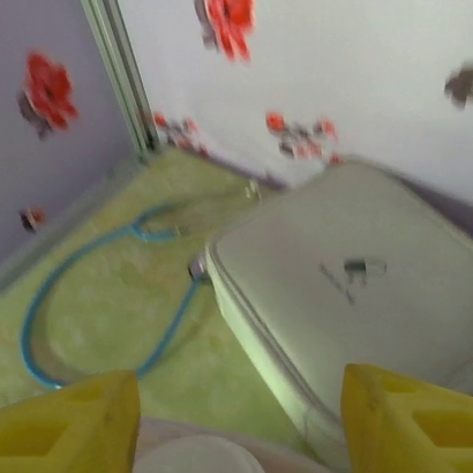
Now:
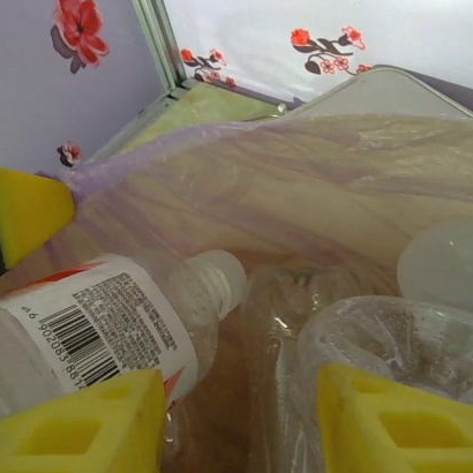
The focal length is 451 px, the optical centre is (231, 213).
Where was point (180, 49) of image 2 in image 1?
[153, 113]
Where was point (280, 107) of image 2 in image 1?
[252, 183]
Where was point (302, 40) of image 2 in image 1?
[277, 124]
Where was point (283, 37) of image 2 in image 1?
[257, 117]
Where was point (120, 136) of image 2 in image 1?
[86, 199]
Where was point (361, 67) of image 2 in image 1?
[334, 157]
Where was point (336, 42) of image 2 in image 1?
[310, 130]
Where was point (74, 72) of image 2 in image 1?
[40, 136]
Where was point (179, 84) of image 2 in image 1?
[150, 146]
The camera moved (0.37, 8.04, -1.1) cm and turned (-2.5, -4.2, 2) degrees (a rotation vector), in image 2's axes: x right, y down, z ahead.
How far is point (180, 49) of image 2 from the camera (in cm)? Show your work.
Same point in image 1: (153, 113)
Lens distortion: small
With the camera's turn undone = (153, 113) rotated by (2.5, 4.2, -2) degrees = (182, 95)
Parallax in y = 95 − 49 = 46 px
Pixels from centre = 95 − 213 = -118 px
Depth = (focal length × move down − pixels from centre × move ahead) / parallax = (451 × 8.04 − (-118) × (-1.1)) / 46 = (3626.04 − 129.8) / 46 = 3496.24 / 46 = 76.0 cm
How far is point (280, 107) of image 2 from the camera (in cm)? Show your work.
Same point in image 1: (252, 183)
Lens distortion: small
With the camera's turn undone = (252, 183) rotated by (2.5, 4.2, -2) degrees = (284, 162)
Parallax in y = 162 − 107 = 55 px
Pixels from centre = 162 − 213 = -51 px
Depth = (focal length × move down − pixels from centre × move ahead) / parallax = (451 × 8.04 − (-51) × (-1.1)) / 55 = (3626.04 − 56.1) / 55 = 3569.94 / 55 = 64.9 cm
